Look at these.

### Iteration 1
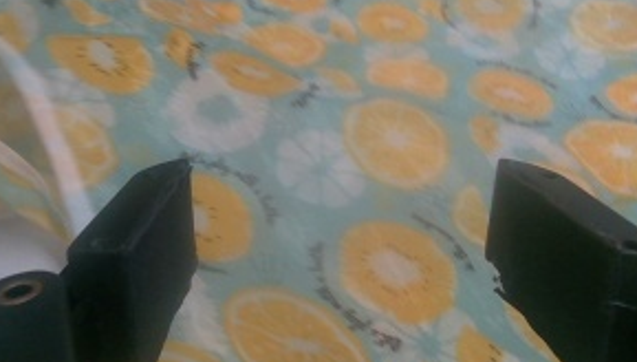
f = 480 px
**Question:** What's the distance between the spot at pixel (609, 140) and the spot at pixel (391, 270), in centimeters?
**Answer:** 14.8 cm.

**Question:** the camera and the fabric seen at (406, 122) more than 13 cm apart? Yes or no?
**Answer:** Yes.

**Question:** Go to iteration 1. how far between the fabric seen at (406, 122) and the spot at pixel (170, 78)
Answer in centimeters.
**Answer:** 11.9 cm.


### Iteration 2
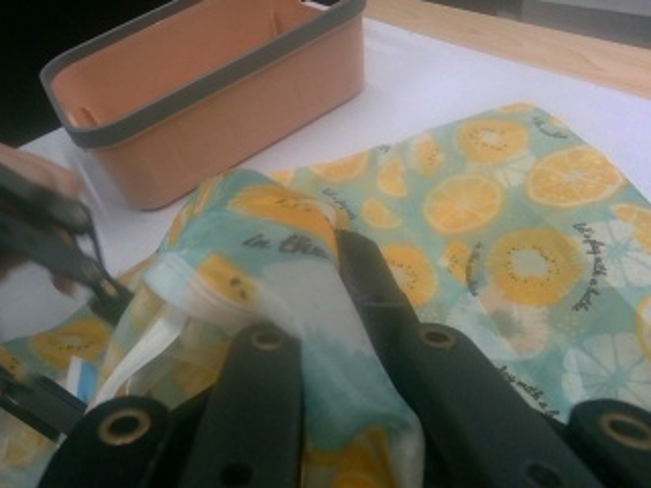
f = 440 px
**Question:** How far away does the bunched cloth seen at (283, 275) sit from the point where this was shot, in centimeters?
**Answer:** 8.5 cm.

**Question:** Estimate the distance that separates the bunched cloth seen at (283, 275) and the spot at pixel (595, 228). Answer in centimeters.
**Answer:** 21.0 cm.

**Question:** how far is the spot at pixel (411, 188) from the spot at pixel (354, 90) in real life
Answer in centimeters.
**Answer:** 14.3 cm.

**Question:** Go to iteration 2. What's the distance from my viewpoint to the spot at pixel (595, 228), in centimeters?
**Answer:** 23.6 cm.

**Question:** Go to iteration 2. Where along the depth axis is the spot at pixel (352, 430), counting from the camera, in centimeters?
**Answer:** 6.5 cm.

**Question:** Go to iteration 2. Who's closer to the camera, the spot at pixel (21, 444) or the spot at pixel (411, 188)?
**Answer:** The spot at pixel (21, 444).

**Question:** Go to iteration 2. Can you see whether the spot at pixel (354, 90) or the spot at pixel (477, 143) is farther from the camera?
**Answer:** The spot at pixel (354, 90).

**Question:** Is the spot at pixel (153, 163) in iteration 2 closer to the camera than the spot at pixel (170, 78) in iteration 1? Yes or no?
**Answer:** No.

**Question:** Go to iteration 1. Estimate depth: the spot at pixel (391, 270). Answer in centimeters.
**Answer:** 19.5 cm.

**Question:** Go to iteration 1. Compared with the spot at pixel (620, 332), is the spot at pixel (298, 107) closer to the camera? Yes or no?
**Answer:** No.

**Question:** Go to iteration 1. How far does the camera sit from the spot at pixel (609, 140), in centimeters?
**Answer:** 25.5 cm.

